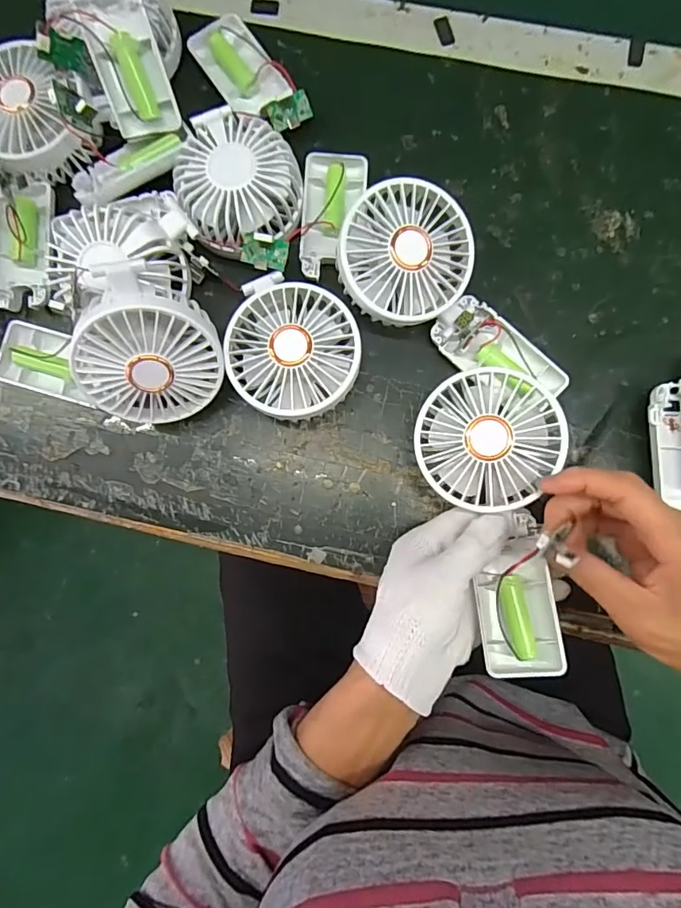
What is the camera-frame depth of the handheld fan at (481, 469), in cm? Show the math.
Edges: (491, 367), (491, 677)
Physical size across the line of sight ≈ 18.9 cm
Apparent size = 677 - 367 = 310 px
Focal length ≈ 480 px
Depth = focal length × physical size / apparent size = 480 × 18.9 / 310 = 29.3 cm
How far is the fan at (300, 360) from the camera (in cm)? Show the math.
Edges: (292, 281), (292, 421)
Physical size across the line of sight ≈ 9.5 cm
Apparent size = 421 - 281 = 140 px
Depth = focal length × physical size / apparent size = 480 × 9.5 / 140 = 32.6 cm
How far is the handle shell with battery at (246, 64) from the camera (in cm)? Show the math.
Edges: (208, 24), (267, 105)
Physical size across the line of sight ≈ 7.5 cm
Apparent size = √((267 - 208)² + (105 - 24)²) = 100 px
Depth = focal length × physical size / apparent size = 480 × 7.5 / 100 = 36.0 cm
